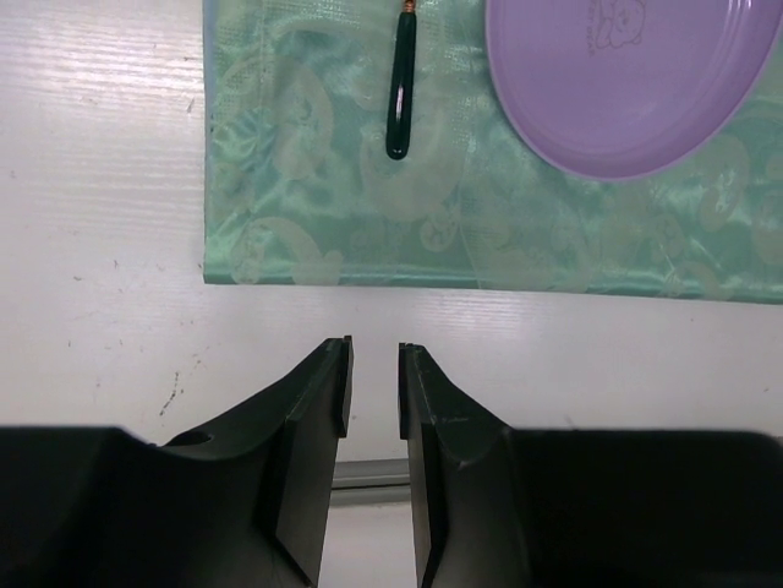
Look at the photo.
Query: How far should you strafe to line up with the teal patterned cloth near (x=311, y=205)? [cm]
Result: Roughly 4.7 cm left.
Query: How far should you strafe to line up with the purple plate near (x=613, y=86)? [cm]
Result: Roughly 15.2 cm right.
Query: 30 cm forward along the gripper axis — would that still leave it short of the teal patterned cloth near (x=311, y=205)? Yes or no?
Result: No.
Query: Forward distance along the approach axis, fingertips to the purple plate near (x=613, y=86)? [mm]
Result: 229 mm forward.
